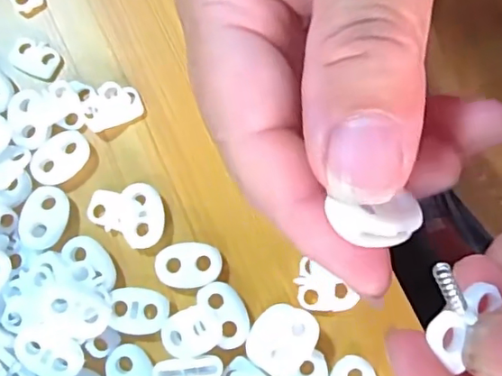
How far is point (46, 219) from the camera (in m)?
0.185
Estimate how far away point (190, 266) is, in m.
0.184
